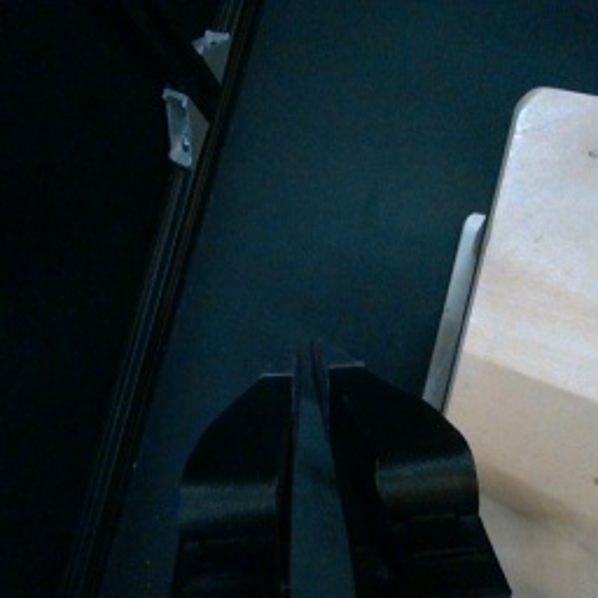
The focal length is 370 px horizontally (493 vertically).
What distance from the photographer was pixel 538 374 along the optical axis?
95 mm

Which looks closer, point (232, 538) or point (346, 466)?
point (232, 538)

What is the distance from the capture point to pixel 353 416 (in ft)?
0.292

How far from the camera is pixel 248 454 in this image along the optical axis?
0.250 ft

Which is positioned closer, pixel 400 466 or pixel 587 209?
pixel 400 466

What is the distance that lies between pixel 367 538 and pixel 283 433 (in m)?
0.038

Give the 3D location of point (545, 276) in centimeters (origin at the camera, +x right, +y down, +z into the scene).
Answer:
(6.6, -0.5, 9.7)

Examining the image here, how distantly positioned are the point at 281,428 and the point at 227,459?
0.050ft

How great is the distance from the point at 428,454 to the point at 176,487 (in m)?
0.220

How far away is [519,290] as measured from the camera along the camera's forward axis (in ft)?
0.321

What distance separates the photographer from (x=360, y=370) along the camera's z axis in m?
0.112

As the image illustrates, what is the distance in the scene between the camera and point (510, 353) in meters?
0.097

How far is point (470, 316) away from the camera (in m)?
0.101

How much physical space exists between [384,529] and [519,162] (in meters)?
0.082

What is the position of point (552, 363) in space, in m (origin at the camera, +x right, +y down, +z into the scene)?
(0.066, 0.012, 0.094)

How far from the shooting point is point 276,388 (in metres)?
0.105

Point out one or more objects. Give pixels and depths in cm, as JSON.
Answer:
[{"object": "box", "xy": [550, 258], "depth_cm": 9.7}]
